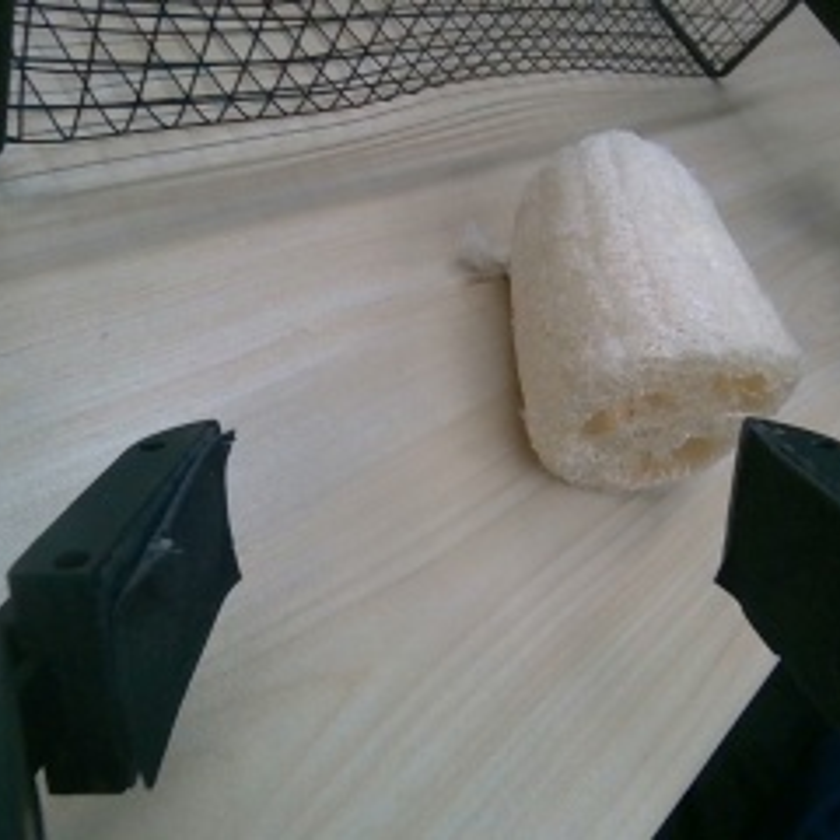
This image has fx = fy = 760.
Is the basket seen at (43, 71) found to the left or right of the pale loofah sponge seen at (656, 351) in this wrist-cam image?
Answer:
Left.
Is the pale loofah sponge seen at (656, 351) wider than what fits between fingers that open to 8 cm? (yes/no)
Answer:
No.
To get to the basket seen at (43, 71), does the pale loofah sponge seen at (656, 351) need to travel up or down in the frame?
Answer:
Up.
